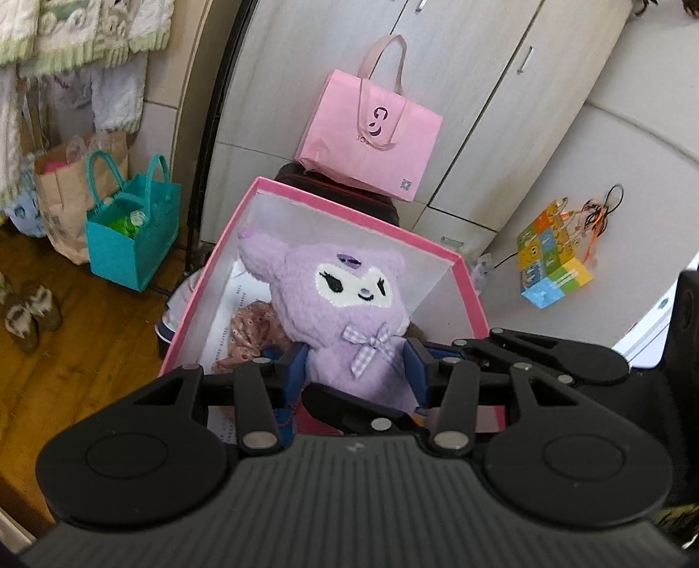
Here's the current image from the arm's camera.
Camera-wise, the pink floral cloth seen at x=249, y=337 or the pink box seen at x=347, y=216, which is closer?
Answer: the pink floral cloth
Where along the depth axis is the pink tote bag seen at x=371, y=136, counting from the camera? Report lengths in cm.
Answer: about 76 cm
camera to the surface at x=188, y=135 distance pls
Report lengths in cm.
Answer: about 96 cm
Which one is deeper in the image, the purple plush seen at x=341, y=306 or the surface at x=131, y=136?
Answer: the surface at x=131, y=136
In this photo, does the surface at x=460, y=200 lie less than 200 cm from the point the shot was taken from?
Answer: yes
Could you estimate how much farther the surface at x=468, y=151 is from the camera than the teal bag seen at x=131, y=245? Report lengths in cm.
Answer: about 29 cm
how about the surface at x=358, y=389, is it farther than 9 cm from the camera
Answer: yes
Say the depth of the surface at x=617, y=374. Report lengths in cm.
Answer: about 11 cm
